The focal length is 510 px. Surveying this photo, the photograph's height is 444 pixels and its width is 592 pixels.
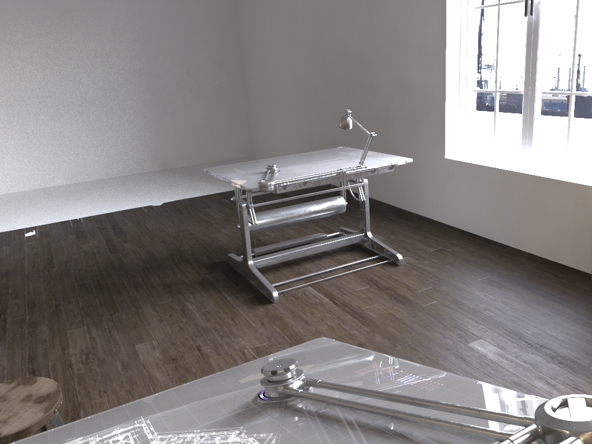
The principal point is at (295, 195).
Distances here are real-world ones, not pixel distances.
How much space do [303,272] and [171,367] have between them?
1338mm

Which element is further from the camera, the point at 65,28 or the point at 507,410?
the point at 65,28

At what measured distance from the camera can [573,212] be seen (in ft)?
11.4

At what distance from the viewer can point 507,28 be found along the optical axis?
316 inches

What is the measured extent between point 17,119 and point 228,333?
215 inches

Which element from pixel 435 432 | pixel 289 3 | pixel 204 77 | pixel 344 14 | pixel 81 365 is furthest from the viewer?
pixel 204 77

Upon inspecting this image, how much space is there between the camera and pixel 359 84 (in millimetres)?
5428

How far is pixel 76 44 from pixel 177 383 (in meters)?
5.93

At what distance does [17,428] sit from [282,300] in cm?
199

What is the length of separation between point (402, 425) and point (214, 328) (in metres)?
2.25

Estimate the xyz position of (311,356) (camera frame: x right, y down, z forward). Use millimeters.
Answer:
(45, 475, 1510)

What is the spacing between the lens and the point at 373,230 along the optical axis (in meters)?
4.56

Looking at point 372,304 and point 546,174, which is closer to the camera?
point 372,304

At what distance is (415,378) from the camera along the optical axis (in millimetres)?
1161

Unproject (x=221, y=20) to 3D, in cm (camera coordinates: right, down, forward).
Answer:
(-115, -269, 790)

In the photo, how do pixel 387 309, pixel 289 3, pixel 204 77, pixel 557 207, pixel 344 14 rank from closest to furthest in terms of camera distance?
1. pixel 387 309
2. pixel 557 207
3. pixel 344 14
4. pixel 289 3
5. pixel 204 77

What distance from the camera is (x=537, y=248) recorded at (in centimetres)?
379

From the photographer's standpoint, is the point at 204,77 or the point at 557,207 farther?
the point at 204,77

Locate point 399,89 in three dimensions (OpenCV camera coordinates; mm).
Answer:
(986, -1007, 4866)

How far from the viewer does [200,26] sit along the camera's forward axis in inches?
306

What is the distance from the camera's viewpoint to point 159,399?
141 centimetres

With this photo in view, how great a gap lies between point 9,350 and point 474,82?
4018 mm

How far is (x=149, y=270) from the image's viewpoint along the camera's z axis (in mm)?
4009
